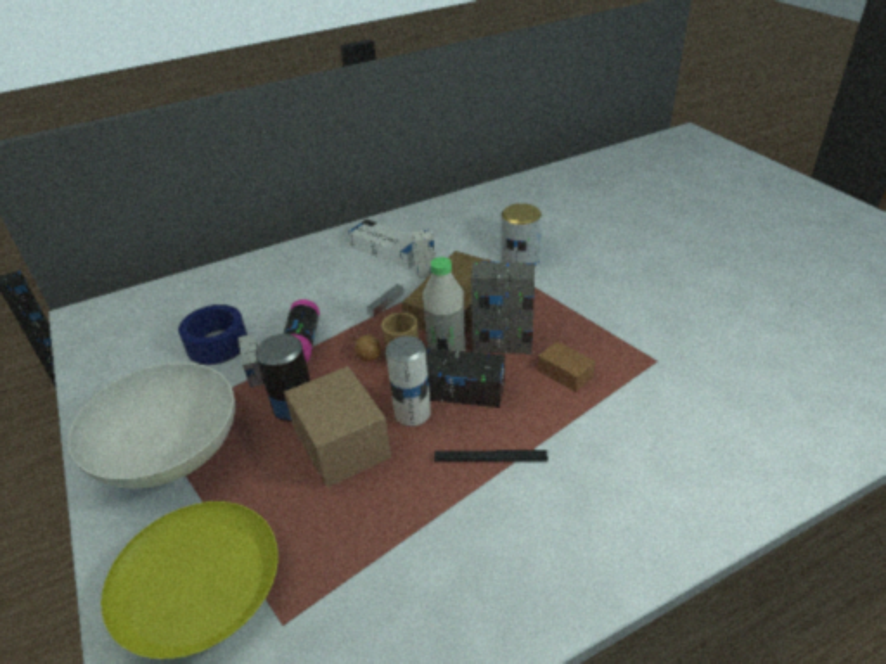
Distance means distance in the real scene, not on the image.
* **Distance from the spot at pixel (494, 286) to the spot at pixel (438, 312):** 3.6 inches
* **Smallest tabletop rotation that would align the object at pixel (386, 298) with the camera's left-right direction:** 53 deg
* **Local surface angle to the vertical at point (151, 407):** 50 deg
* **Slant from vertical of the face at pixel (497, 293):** 0 deg
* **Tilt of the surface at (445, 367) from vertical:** 89 deg
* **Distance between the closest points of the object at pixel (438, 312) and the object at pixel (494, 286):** 0.5 inches
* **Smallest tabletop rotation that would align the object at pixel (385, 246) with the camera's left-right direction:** 36 deg
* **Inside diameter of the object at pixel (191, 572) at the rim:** 7.8 inches
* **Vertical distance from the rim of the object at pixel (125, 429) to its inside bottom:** 2.7 inches
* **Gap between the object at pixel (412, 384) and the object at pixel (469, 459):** 2.3 inches
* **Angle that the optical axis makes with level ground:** 39 deg
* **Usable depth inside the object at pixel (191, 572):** 0.8 inches
